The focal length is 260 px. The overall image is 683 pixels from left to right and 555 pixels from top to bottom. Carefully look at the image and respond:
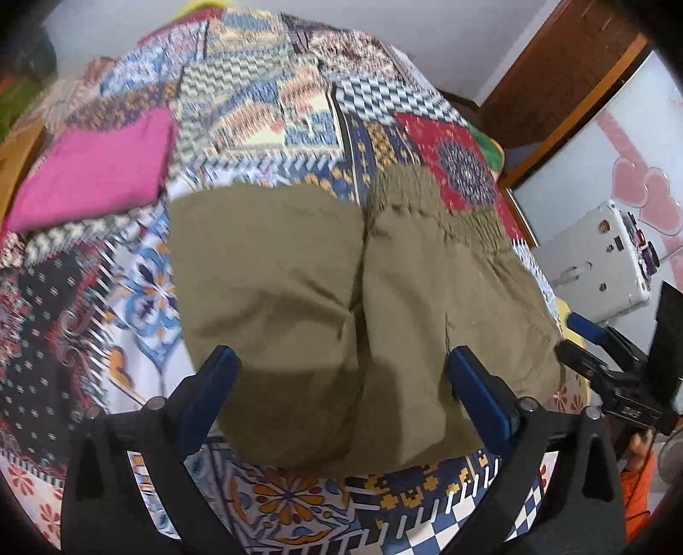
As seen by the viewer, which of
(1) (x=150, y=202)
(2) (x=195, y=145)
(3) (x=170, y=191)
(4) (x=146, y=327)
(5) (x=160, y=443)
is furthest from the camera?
(2) (x=195, y=145)

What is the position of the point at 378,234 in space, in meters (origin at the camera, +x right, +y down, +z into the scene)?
(0.020, -0.023, 0.147)

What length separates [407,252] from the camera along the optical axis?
137 millimetres

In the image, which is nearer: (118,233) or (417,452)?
(417,452)

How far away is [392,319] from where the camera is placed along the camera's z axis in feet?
0.398

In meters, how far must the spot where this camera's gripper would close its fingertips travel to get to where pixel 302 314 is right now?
0.025

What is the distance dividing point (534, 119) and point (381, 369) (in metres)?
2.143

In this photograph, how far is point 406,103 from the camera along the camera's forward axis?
12.59 inches

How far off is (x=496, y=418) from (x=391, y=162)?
0.238 metres

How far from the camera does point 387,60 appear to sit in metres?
0.374

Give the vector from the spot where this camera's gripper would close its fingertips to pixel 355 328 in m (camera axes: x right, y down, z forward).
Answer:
(0.007, -0.007, 0.004)

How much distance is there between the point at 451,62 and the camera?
131.3 cm

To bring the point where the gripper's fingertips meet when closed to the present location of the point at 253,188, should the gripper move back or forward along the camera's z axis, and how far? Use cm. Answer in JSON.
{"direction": "forward", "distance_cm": 2.6}

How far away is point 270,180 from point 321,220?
3.08 inches

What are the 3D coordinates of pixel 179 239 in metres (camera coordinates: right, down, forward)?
(-0.099, -0.022, 0.137)

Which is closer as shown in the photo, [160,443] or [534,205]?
[160,443]

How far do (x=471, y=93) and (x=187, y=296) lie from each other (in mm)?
2508

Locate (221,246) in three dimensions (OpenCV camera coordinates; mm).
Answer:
(-70, -17, 140)

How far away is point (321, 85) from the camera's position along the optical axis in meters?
0.242

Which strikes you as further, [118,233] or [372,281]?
[118,233]

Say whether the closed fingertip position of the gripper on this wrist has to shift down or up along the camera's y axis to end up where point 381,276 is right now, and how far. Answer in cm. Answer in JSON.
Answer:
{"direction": "up", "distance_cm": 3.4}

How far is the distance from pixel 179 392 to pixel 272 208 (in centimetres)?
11.9

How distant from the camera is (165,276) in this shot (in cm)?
15.9

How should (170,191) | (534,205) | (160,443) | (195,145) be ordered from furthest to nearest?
(534,205) → (195,145) → (170,191) → (160,443)

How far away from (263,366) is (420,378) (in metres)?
0.073

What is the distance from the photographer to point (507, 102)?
1423 mm

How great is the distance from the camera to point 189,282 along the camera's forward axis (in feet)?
0.428
